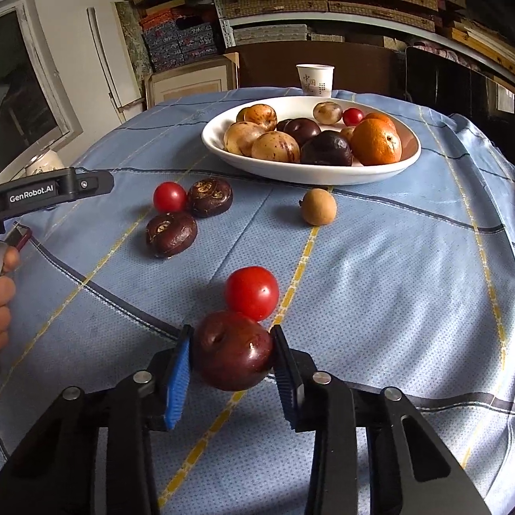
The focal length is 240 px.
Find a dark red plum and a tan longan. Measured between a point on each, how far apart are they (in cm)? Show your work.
Dark red plum: pixel (231, 351), depth ≈ 9.8 cm
Tan longan: pixel (317, 207), depth ≈ 16.1 cm
Difference across the image ≈ 9.9 cm
Depth difference = 16.1 − 9.8 = 6.3 cm
Straight-line distance = √(difference across the image² + depth difference²) = √(9.9² + 6.3²) = 11.7 cm
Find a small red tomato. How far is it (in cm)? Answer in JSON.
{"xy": [169, 197], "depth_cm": 19.4}
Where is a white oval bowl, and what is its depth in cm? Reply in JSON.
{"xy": [224, 153], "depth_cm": 19.9}
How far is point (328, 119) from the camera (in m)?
0.265
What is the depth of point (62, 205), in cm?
30.4
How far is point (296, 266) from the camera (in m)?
0.159
